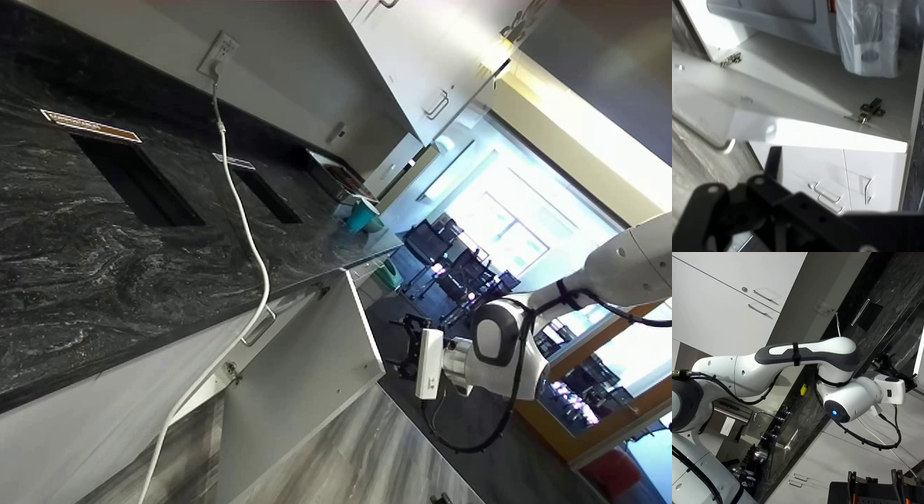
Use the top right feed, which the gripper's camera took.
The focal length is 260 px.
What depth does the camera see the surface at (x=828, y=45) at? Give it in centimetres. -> Somewhere near 44.1 cm.
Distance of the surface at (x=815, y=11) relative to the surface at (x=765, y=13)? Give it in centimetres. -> Straight line: 13.3 cm.
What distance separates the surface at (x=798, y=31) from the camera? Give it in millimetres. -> Roughly 472 mm from the viewpoint.
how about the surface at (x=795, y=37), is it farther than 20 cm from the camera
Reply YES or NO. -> YES
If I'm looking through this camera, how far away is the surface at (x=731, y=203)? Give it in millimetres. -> The depth is 110 mm.
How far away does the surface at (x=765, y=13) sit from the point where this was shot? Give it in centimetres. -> It's 51.0 cm away.
